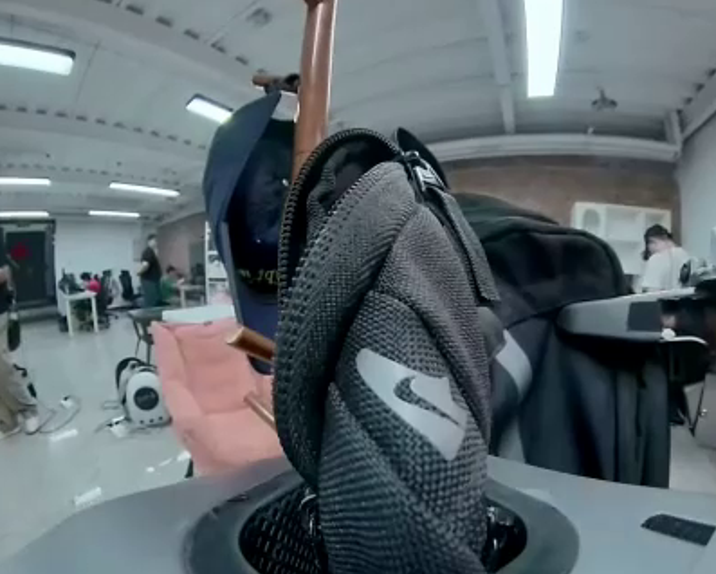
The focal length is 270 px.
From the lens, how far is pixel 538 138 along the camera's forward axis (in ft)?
7.64

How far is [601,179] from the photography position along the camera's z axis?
2.25 m

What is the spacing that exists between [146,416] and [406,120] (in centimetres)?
375.2

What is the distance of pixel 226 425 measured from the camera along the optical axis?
1100 millimetres

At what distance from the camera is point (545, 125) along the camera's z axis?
2446mm

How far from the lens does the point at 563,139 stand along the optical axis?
2189 millimetres

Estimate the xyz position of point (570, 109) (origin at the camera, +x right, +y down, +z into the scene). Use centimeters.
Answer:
(206.7, -182.8, 205.2)

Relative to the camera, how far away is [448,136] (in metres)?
3.16

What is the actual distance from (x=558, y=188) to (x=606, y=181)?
21.88 inches

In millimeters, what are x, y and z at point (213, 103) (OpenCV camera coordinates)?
(-1223, -1573, 1987)

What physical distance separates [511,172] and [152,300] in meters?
5.79

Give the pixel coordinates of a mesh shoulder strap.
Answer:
(390,392)

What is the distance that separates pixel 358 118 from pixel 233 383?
118.01 inches

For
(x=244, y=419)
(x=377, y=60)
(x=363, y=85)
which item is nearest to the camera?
(x=244, y=419)

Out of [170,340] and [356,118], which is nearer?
[170,340]

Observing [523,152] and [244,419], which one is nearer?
[244,419]

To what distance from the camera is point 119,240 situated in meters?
4.56

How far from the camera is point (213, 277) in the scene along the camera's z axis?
4659mm
